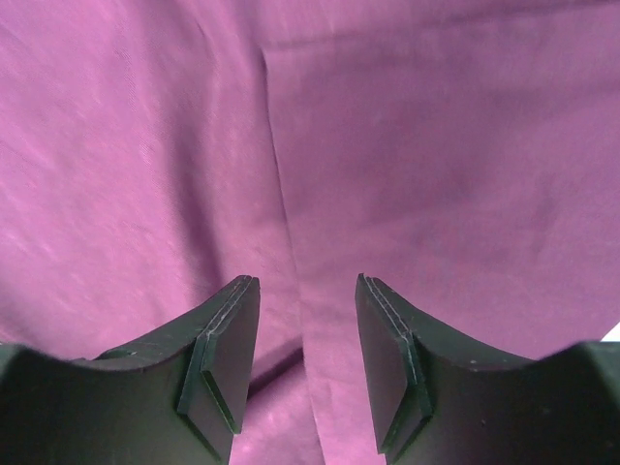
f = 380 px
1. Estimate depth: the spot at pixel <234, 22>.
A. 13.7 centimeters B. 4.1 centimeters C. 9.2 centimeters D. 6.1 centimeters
A
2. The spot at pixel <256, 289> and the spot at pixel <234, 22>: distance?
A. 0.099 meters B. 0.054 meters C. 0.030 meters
A
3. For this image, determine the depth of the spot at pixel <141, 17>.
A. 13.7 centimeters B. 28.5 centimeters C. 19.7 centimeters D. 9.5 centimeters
A
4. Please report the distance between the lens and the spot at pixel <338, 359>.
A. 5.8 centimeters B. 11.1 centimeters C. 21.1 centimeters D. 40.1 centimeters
C
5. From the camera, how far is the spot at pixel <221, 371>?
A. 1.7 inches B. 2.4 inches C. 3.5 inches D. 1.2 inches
C
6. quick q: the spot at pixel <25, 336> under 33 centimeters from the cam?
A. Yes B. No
A
